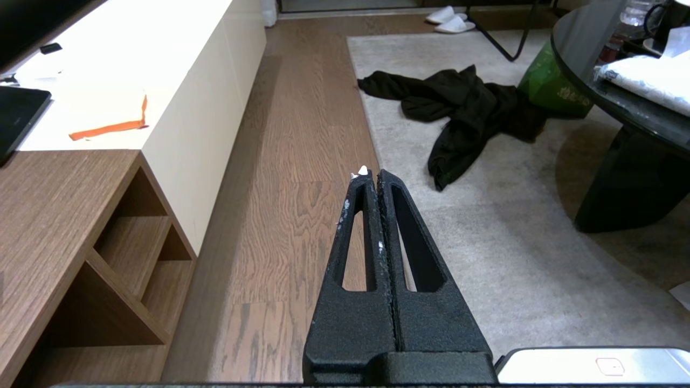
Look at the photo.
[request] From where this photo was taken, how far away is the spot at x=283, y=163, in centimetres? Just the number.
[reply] 111.7
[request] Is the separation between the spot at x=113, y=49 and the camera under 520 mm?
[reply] No
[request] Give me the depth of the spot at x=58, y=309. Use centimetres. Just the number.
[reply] 50.0
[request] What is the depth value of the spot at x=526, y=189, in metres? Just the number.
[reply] 1.020
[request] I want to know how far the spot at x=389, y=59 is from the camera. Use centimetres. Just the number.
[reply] 159.0
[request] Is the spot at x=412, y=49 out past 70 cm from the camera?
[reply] Yes
